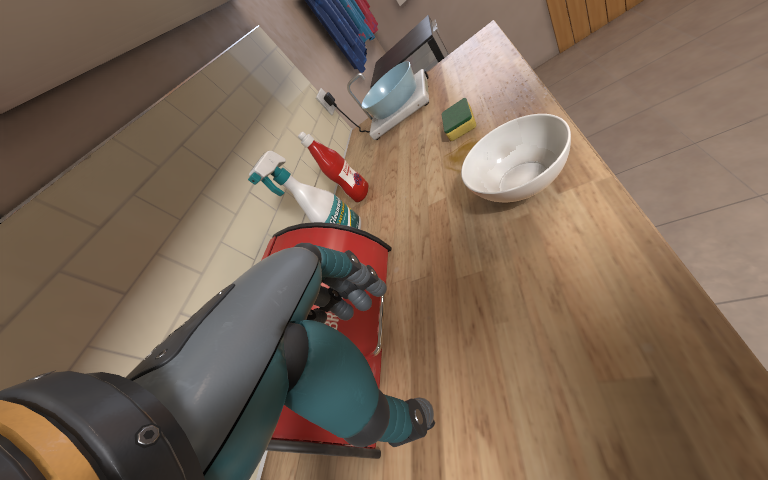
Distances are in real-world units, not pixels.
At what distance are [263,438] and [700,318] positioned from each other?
348mm

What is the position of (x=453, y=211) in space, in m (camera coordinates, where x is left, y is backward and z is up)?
(-0.129, -0.500, 0.053)

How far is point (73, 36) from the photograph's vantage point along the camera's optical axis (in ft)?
1.227

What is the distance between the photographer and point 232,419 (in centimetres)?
6.3

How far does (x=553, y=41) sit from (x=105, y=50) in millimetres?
2547

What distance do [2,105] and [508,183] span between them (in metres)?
0.716

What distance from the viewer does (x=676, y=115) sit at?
123.9 cm

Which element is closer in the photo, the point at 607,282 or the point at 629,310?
the point at 629,310

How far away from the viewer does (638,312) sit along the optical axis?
0.860 ft

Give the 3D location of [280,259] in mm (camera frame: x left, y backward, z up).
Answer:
(45, -117, -8)

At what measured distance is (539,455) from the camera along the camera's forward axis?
0.252 m

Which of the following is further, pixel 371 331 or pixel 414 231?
pixel 414 231

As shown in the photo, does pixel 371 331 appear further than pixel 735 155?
No

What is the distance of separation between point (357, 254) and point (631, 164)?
1465mm

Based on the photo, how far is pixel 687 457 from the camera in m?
0.201

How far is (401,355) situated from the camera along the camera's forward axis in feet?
1.326

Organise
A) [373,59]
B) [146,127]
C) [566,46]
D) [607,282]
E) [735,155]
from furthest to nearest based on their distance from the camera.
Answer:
[566,46]
[373,59]
[735,155]
[146,127]
[607,282]

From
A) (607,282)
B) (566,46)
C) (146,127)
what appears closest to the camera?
(607,282)

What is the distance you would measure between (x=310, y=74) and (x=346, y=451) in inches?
47.03

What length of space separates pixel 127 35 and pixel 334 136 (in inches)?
23.70

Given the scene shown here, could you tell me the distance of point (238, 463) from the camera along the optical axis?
0.062 m

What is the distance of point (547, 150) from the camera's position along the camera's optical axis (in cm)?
40.8

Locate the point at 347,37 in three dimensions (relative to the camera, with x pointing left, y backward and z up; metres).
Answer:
(0.173, -1.276, 0.958)
